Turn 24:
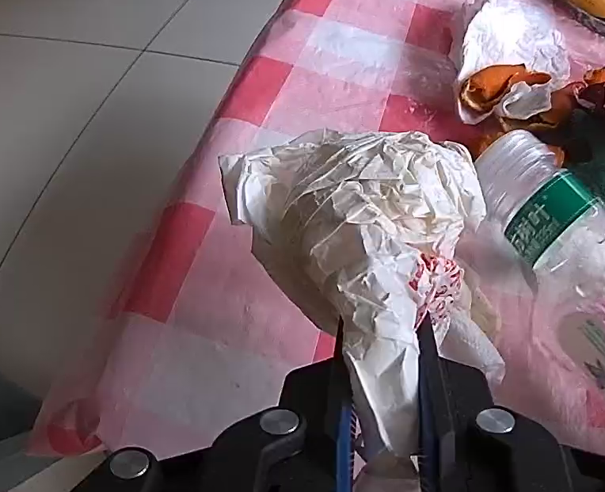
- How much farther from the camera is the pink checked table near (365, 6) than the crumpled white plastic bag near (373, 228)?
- Around 19.9 cm.
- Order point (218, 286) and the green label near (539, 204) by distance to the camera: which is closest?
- The green label near (539, 204).
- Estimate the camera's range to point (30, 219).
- Around 72.0 cm.
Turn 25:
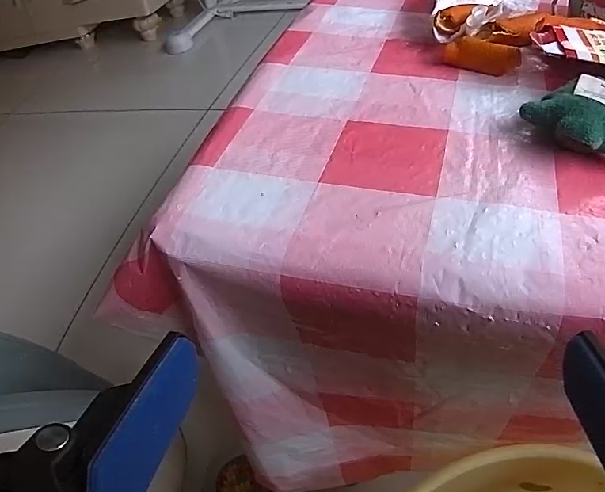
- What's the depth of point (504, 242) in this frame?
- Around 19.1 cm.
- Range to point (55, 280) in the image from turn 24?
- Around 66.6 cm.
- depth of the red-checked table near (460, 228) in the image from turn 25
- Around 20.0 cm.
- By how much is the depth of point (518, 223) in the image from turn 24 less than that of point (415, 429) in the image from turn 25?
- 12.8 cm.
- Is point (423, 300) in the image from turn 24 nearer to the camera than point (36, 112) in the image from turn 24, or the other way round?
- Point (423, 300) in the image from turn 24.
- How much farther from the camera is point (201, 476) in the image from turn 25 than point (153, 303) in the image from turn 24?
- 37.0 cm.
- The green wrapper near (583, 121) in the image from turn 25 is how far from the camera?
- Around 20.2 cm.
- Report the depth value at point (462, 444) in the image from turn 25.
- Around 30.6 cm.
